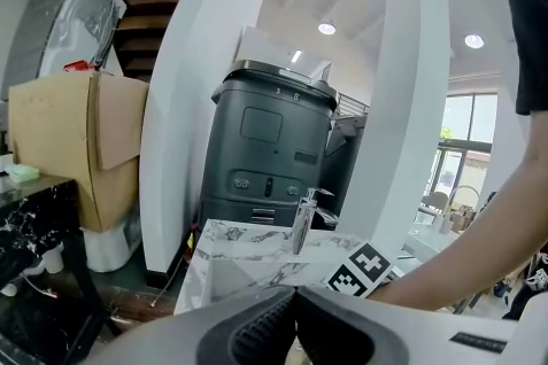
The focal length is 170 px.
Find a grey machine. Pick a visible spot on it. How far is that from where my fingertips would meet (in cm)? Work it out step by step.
Where the fingertips would meet: pixel (305, 281), depth ≈ 11.0 cm
Grey machine: pixel (271, 153), depth ≈ 69.9 cm
Ahead = object depth - fingertip depth = 69.9 - 11.0 = 58.9 cm
Right of the fingertips ≈ -9.9 cm
Down from the fingertips ≈ -25.5 cm
Distance = √(ahead² + right² + down²) = √(58.9² + (-9.9)² + (-25.5)²) = 64.9 cm
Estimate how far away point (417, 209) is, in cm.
61.2
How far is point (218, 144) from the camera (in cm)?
65.9
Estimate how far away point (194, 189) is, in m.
1.043
